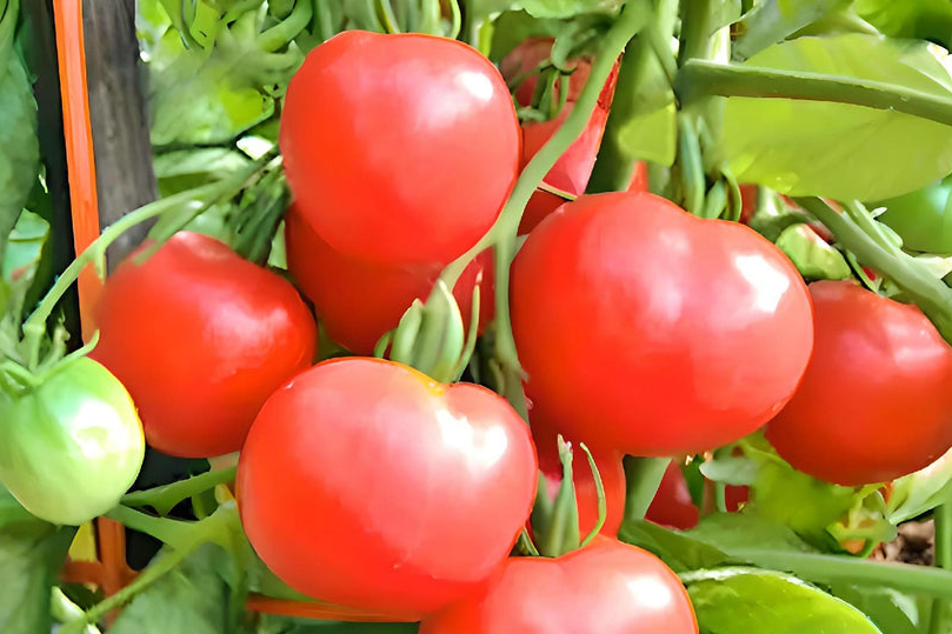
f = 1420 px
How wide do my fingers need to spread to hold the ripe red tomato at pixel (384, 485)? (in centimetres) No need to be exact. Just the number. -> 7
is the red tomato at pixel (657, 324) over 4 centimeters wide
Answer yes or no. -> Yes
